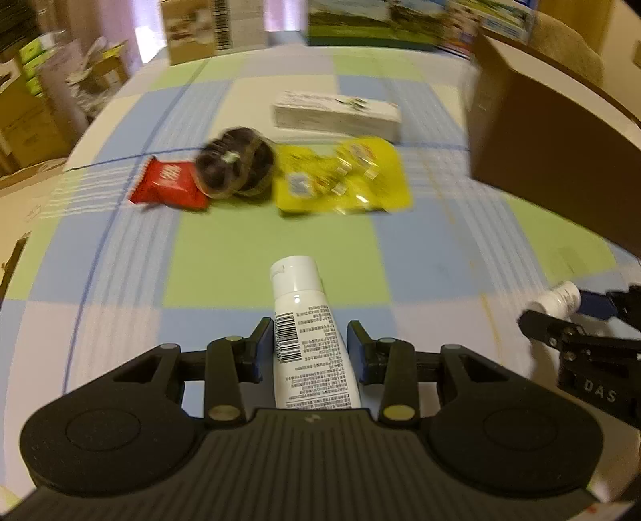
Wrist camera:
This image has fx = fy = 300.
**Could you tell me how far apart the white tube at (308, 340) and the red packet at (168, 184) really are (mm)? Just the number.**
166

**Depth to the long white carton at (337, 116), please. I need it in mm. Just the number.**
271

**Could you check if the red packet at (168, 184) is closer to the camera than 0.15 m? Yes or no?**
no

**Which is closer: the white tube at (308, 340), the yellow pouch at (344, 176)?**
white tube

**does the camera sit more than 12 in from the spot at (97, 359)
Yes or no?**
no

